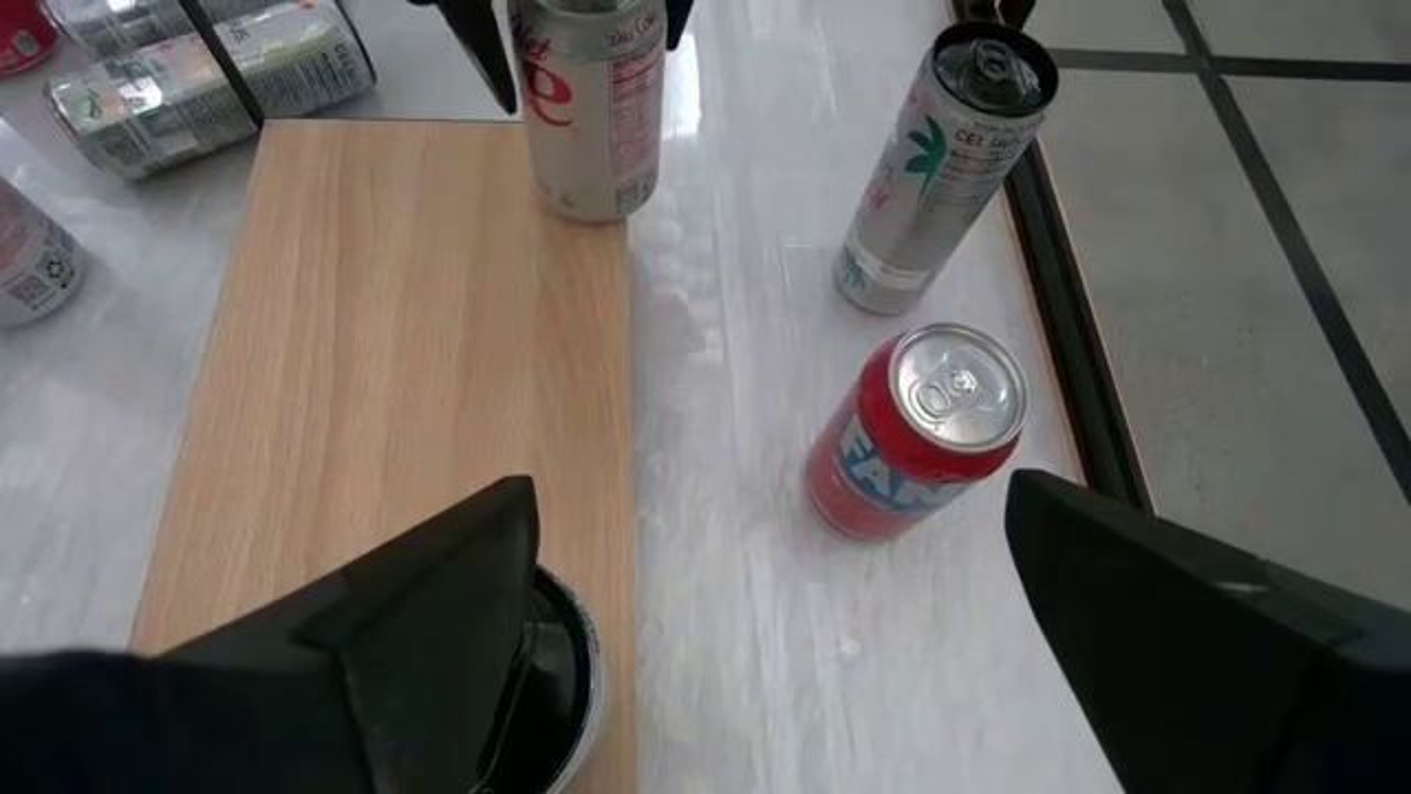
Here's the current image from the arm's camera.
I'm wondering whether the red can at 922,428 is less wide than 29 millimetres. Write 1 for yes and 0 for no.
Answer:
0
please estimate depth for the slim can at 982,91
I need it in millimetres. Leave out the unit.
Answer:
292
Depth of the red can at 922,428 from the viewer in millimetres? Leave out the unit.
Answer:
263
